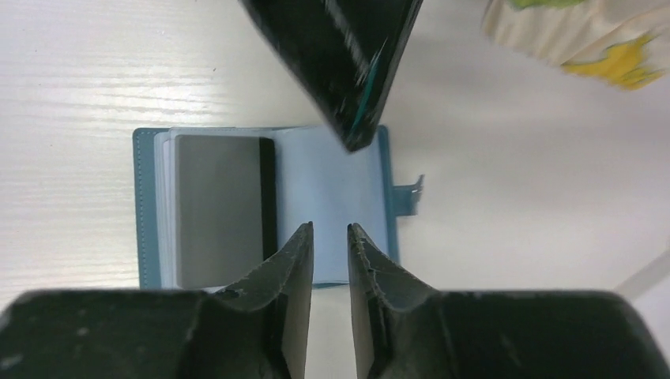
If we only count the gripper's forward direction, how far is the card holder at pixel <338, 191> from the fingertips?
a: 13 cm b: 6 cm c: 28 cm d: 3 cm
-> b
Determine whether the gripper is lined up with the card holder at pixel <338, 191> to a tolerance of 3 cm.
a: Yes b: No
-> b
